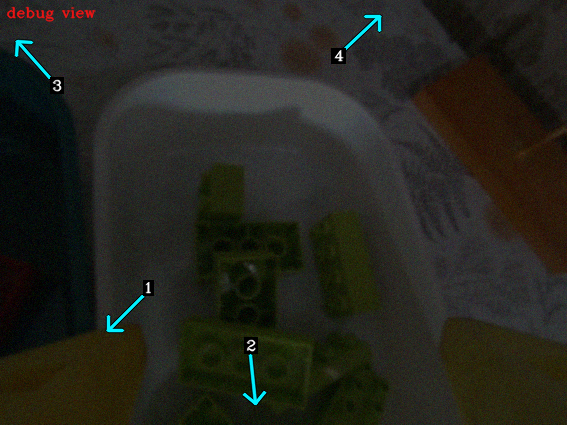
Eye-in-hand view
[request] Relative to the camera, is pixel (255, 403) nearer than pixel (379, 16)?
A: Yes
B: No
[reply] A: Yes
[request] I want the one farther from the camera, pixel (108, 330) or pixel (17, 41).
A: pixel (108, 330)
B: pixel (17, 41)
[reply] B: pixel (17, 41)
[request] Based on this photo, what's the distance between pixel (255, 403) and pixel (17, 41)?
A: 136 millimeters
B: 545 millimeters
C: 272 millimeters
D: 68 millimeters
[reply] C: 272 millimeters
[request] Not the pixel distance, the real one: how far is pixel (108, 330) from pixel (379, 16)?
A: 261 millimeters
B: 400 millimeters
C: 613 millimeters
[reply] B: 400 millimeters
